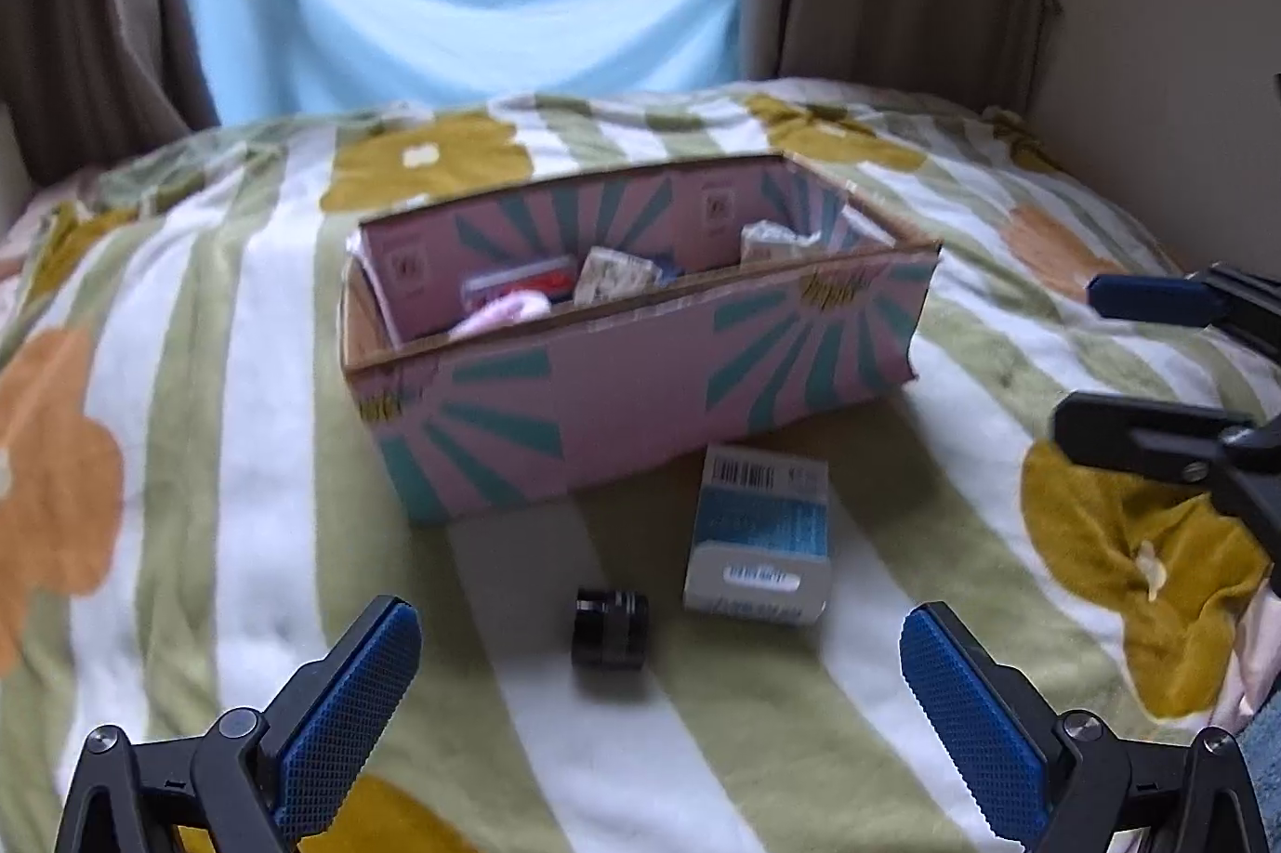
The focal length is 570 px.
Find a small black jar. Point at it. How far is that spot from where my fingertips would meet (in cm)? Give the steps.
Where the fingertips would meet: at (662, 589), depth ≈ 13.1 cm
Small black jar: at (609, 628), depth ≈ 23.2 cm
Ahead = object depth - fingertip depth = 23.2 - 13.1 = 10.1 cm
Right of the fingertips ≈ -2.3 cm
Down from the fingertips ≈ 4.5 cm
Total distance = √(ahead² + right² + down²) = √(10.1² + (-2.3)² + 4.5²) = 11.3 cm
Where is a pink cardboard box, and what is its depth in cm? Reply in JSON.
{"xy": [635, 375], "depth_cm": 25.8}
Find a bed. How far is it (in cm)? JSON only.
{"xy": [225, 448], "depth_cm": 28.0}
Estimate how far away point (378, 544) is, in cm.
26.1
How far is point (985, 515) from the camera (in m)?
0.301
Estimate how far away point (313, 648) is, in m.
0.220
